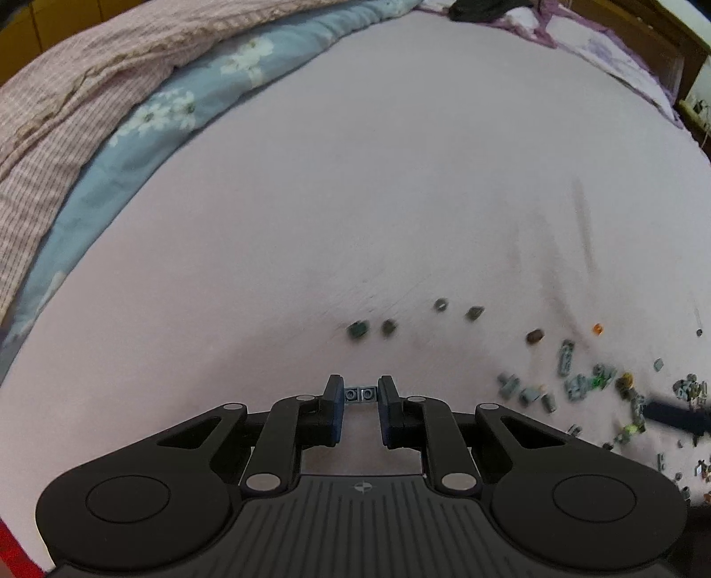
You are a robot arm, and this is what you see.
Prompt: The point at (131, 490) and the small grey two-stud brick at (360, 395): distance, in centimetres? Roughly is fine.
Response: That's roughly 13 centimetres.

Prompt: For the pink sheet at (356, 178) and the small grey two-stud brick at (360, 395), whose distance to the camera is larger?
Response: That would be the pink sheet.

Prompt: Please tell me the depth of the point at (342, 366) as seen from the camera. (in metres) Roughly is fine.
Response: Around 0.19 metres.

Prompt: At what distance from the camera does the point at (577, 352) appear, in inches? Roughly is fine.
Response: Roughly 8 inches from the viewpoint.

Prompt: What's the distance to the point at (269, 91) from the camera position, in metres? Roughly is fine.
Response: Around 0.37 metres.

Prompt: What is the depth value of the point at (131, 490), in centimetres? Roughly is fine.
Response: 5 centimetres, roughly.

